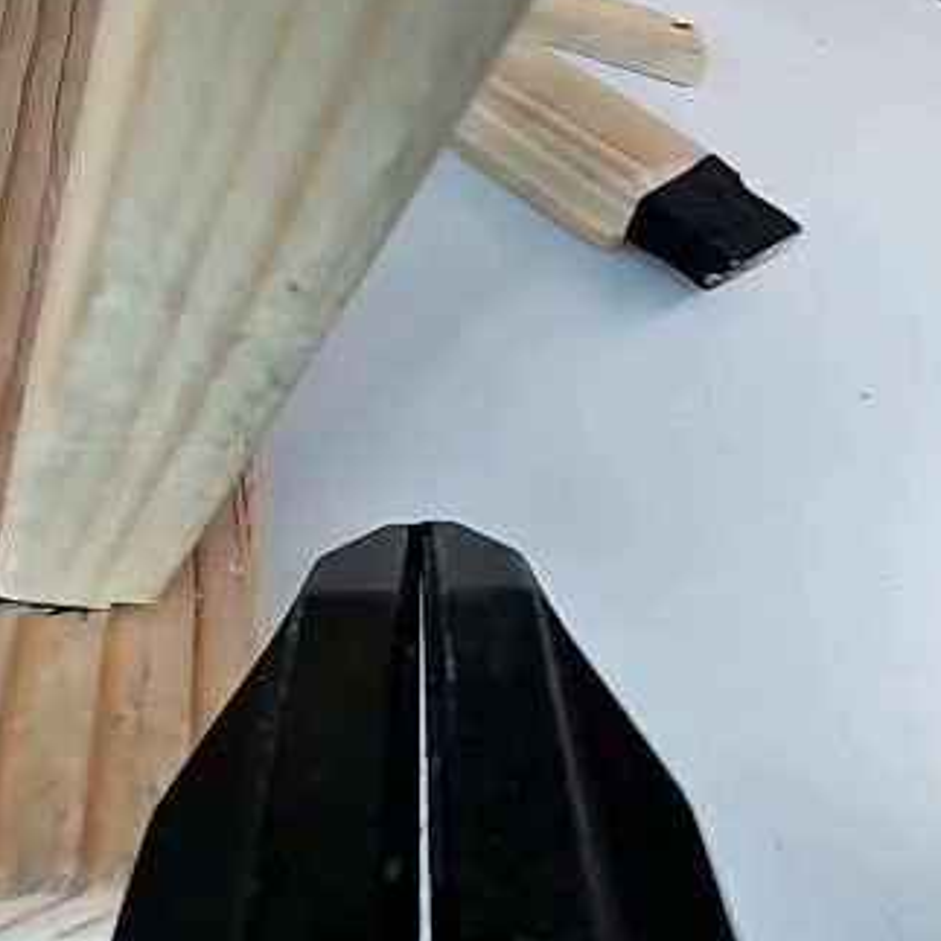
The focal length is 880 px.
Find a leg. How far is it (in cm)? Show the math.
Pixel: (260, 132)
Endpoints: (102, 17), (404, 204)
Size in the image = √((404 - 102)² + (204 - 17)²) = 355 px
True size ≈ 2.8 cm
Distance from the camera = focal length · true size / size in the image = 880 · 2.8 / 355 = 6.9 cm
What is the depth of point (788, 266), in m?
0.257
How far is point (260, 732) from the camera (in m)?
0.065
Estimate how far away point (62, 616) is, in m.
0.122
